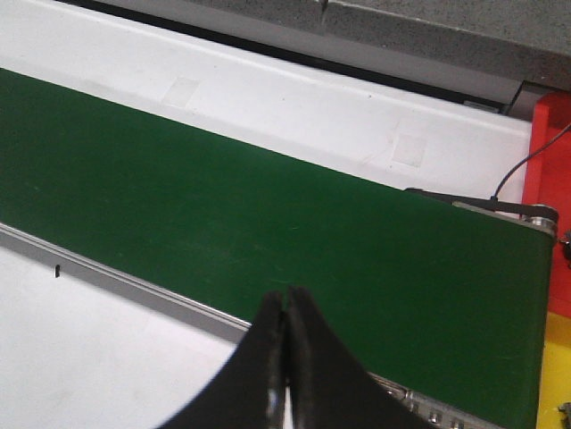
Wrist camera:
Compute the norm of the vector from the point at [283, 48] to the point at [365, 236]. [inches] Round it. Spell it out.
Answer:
Thirteen inches
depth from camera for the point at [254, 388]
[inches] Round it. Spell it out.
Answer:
Three inches
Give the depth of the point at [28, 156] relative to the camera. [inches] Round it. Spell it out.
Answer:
Sixteen inches
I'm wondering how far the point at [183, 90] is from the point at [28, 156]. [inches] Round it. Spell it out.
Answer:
Eight inches
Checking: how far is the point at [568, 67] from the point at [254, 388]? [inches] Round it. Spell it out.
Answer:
Eighteen inches
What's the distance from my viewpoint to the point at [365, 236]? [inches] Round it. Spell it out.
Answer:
Thirteen inches
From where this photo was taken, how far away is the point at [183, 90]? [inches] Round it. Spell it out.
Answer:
Twenty-one inches
